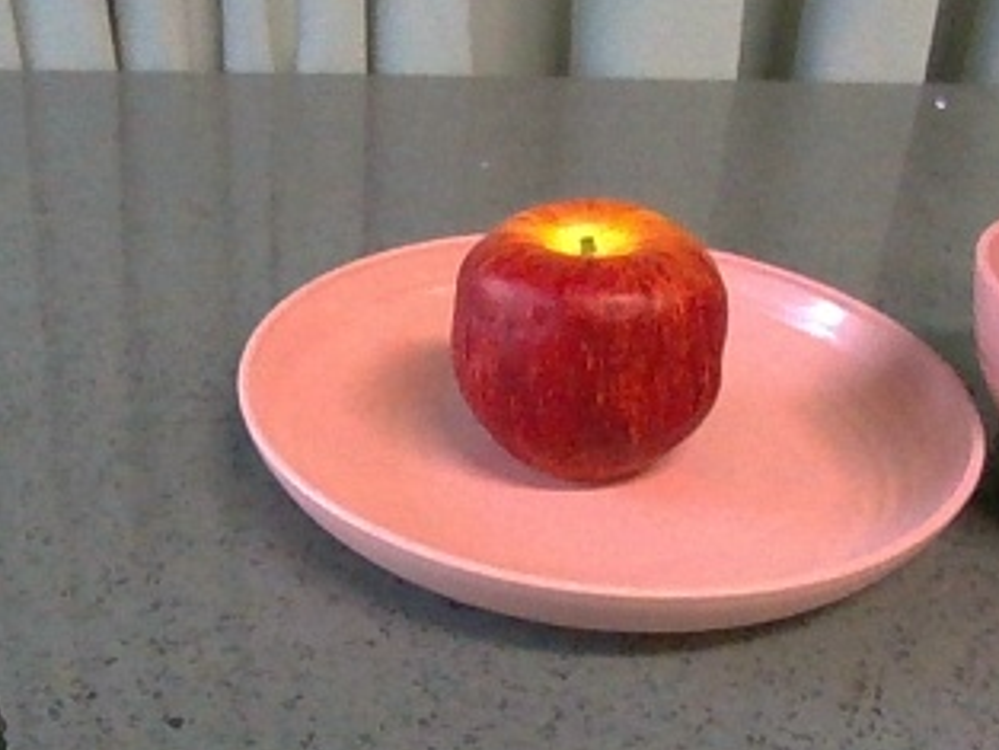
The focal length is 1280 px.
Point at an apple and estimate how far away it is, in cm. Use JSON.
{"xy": [588, 304], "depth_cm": 30.2}
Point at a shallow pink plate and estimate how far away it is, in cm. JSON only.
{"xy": [831, 464], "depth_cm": 34.7}
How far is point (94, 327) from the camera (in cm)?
43.5
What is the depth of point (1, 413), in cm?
38.2
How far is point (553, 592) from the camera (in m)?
0.269
